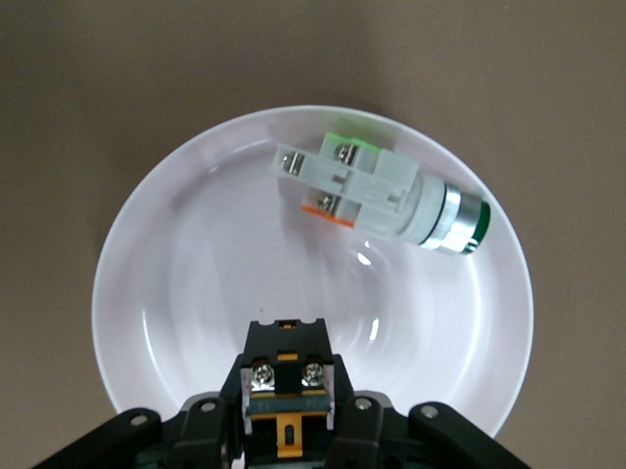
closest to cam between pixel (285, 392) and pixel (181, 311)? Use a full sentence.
Comparing how far pixel (285, 392) and pixel (181, 311) are from the camera, the nearer is pixel (285, 392).
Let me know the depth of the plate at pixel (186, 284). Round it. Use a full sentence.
Looking through the camera, the plate at pixel (186, 284) is about 17 centimeters away.
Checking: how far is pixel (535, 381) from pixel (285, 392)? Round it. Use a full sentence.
Measured in 3D, the distance from pixel (535, 381) to pixel (285, 392) is 13 centimeters.
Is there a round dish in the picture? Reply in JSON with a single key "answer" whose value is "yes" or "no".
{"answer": "yes"}
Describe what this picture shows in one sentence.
A black robot gripper is at the bottom edge of a view of a round white plate on a plain brownish surface, with a push-button switch that has a white body, a silver ring and a green cap lying on the plate.
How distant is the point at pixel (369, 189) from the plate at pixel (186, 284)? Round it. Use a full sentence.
The segment joining the plate at pixel (186, 284) and the point at pixel (369, 189) has a length of 10 centimeters.
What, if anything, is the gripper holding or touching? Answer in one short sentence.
The gripper doesn't appear to be holding anything.
